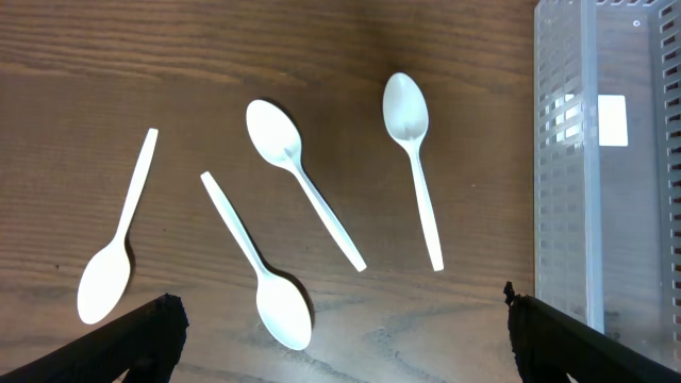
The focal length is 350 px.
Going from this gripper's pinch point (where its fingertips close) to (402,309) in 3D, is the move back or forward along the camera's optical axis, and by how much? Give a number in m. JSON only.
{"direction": "forward", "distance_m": 0.194}

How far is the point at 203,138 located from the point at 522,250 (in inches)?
11.57

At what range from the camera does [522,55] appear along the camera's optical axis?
30.9cm

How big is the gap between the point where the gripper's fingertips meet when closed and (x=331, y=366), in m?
0.221

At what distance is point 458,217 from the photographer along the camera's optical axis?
0.970ft

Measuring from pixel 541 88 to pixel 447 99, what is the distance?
77mm

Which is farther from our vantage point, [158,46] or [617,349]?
[158,46]

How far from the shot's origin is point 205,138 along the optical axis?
307mm

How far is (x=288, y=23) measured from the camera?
0.317 m

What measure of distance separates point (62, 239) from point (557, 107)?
1.397 ft

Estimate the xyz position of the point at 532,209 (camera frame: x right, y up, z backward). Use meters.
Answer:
(0.162, -0.014, -0.295)

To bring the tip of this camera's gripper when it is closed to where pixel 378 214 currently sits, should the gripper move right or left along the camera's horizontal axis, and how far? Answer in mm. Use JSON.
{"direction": "right", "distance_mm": 30}

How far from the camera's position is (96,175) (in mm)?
306

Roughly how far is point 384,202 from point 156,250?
0.662 feet

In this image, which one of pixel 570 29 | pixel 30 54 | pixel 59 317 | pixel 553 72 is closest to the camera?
pixel 570 29

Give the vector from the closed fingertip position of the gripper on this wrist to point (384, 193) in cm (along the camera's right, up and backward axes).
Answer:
(3.6, 3.3, -20.4)

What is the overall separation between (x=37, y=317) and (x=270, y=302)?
0.666ft

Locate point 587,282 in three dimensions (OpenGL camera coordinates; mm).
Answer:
(148, -55, -208)

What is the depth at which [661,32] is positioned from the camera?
29.9 cm

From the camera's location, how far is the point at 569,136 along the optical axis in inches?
9.44

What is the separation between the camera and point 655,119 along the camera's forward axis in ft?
0.975

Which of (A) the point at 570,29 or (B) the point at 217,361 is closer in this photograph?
(A) the point at 570,29

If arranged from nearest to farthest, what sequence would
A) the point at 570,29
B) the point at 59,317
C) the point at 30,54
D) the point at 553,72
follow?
the point at 570,29, the point at 553,72, the point at 59,317, the point at 30,54

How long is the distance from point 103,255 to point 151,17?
0.728 ft

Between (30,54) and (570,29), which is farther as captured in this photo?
(30,54)

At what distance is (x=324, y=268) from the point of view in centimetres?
29.4

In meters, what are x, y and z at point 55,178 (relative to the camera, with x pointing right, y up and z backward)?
(-0.259, 0.013, -0.307)
